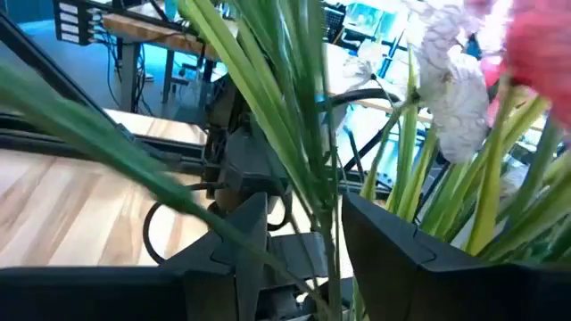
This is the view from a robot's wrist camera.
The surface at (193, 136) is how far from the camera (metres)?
roughly 0.590 m
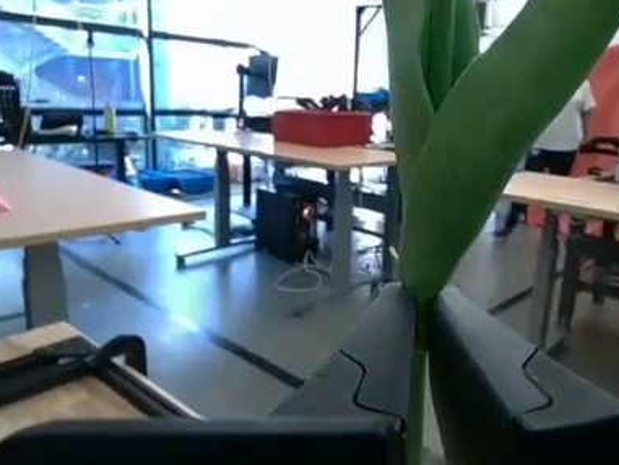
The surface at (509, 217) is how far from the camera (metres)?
roughly 4.187 m
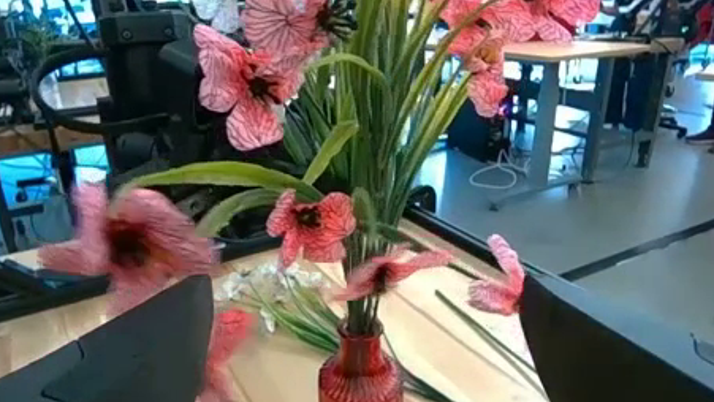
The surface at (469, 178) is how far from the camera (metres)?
roughly 3.315 m
